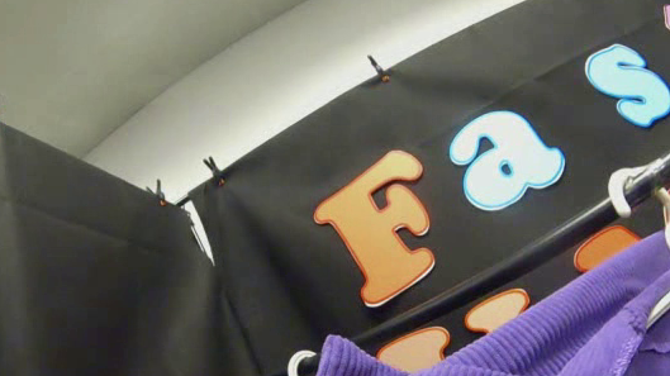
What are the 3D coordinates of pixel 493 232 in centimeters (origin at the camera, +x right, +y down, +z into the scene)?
(31.8, 9.0, 76.3)

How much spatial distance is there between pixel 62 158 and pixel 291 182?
56.7 cm

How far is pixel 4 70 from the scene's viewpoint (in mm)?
1322

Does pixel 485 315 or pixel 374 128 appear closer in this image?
pixel 485 315

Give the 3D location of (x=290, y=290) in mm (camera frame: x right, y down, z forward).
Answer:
(-100, 270, 909)

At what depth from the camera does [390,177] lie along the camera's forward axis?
3.026 feet

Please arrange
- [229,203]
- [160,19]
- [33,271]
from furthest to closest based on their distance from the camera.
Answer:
[160,19]
[229,203]
[33,271]

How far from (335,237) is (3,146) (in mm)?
721

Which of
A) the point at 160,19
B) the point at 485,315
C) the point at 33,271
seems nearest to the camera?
the point at 33,271

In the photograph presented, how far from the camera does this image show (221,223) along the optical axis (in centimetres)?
107.6

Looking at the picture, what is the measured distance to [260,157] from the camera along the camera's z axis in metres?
1.143

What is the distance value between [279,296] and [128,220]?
0.401 metres

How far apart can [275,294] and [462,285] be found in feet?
2.311

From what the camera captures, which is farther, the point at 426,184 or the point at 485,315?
the point at 426,184

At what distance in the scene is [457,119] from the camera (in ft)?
3.024

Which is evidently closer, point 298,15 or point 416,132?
point 416,132

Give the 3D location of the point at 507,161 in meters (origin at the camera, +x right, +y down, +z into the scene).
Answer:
(0.372, -0.074, 0.819)

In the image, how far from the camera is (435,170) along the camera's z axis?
89.0 cm

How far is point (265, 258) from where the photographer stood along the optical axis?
974 millimetres

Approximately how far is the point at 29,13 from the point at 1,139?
120.2 cm

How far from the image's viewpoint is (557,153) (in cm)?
76.7

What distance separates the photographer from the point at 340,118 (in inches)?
42.50

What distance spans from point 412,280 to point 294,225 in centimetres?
33.7
